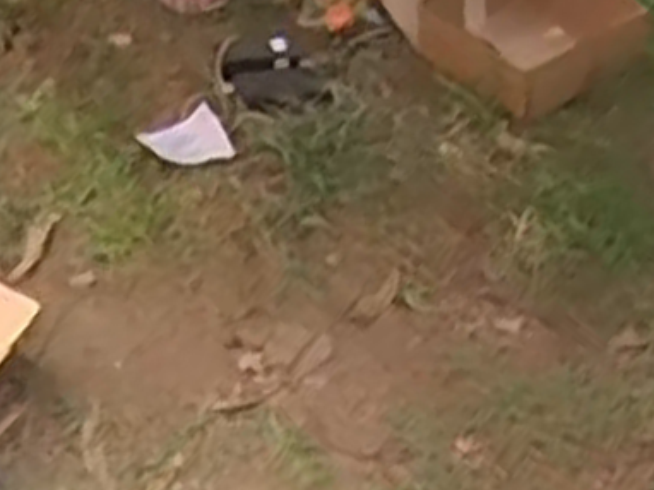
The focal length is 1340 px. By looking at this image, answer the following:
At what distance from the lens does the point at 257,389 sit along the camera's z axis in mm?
1481

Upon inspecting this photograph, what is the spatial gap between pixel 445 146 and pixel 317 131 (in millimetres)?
172

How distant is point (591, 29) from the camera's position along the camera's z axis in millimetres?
1840

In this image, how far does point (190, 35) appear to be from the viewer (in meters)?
1.92

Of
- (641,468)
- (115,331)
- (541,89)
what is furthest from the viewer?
(541,89)

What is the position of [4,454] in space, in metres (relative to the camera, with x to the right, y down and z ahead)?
(-0.327, 0.212, 1.411)

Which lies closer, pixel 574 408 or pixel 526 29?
pixel 574 408

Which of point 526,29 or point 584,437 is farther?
point 526,29

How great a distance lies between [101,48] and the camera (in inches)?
75.01

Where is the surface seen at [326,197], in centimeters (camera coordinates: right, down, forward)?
(-0.1, -5.9, 168.1)

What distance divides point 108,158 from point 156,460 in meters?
0.47

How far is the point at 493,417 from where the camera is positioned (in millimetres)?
1429

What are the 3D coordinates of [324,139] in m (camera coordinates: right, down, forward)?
(-0.003, -0.139, 1.765)

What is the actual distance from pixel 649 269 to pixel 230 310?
49.5 centimetres

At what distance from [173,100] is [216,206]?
194 mm

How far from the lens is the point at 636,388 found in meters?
1.45

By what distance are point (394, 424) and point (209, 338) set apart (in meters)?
0.24

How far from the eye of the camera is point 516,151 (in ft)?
5.70

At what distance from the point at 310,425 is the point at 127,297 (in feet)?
0.91

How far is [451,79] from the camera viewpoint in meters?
1.84

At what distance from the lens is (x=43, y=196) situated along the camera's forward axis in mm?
1695

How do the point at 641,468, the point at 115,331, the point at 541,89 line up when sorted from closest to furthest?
the point at 641,468 → the point at 115,331 → the point at 541,89

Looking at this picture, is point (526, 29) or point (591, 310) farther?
point (526, 29)
